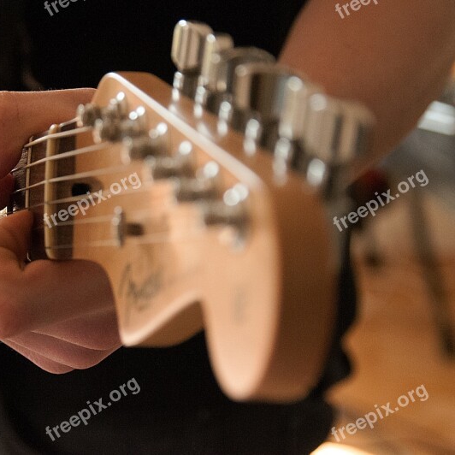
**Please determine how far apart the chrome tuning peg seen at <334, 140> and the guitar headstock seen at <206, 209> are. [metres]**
0.048 metres

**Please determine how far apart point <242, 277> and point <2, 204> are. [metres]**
0.193 metres

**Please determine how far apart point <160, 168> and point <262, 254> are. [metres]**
0.063 metres

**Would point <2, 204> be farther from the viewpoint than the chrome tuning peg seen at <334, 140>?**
yes

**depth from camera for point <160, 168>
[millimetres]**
377 millimetres

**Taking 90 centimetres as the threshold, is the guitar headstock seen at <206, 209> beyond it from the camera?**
no

